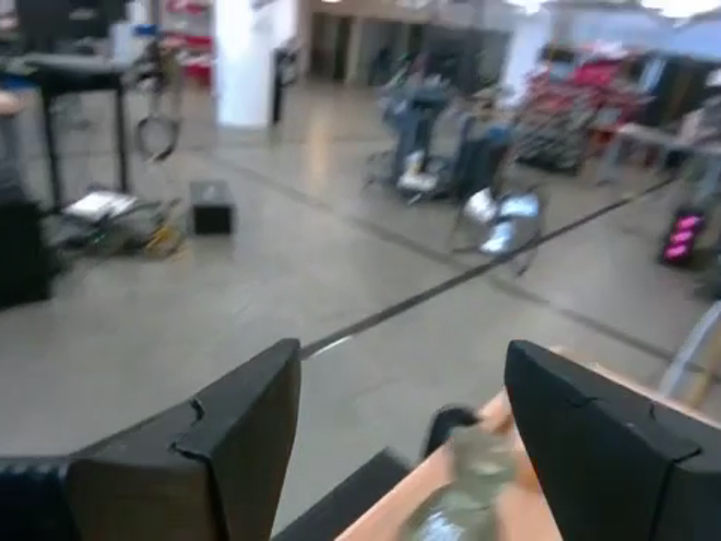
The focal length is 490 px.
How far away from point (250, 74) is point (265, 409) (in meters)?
4.932

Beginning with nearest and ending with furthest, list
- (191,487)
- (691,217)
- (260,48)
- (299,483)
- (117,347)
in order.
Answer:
(191,487)
(299,483)
(117,347)
(691,217)
(260,48)

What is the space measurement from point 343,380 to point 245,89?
3551 millimetres

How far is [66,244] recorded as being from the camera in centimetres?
262.0

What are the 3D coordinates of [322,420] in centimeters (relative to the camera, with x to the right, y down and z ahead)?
(-13.9, 54.1, 175.4)

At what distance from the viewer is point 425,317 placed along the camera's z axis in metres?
2.518

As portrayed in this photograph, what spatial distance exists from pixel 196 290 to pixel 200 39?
3.049 metres

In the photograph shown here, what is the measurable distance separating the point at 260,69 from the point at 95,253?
2.562 metres

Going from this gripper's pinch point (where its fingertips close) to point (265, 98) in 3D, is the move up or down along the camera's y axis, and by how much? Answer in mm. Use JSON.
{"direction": "up", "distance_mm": 1669}

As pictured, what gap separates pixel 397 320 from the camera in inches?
96.58

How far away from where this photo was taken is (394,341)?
7.448ft

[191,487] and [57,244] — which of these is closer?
[191,487]

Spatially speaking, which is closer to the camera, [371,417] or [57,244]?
[371,417]

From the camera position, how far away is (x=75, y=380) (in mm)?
1848

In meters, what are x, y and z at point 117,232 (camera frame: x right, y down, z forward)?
(-1.456, -0.229, 2.909)

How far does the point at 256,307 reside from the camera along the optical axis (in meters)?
2.475

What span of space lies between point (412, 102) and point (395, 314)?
6.425ft

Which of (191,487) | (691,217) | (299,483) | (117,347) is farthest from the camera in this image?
(691,217)

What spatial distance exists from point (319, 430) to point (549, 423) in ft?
5.599

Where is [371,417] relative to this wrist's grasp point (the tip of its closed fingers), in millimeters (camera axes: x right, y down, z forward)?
(31, 522, 1683)

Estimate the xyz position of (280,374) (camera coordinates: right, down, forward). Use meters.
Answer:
(-0.014, 0.019, 0.087)

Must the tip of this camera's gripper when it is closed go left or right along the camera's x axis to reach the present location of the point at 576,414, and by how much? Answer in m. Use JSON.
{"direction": "right", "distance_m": 0.024}

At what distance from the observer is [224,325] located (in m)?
2.305

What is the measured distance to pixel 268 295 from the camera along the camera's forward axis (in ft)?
8.546

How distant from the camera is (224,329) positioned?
7.432 ft

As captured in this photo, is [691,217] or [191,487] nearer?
[191,487]

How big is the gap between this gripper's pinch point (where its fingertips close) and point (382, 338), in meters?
2.199
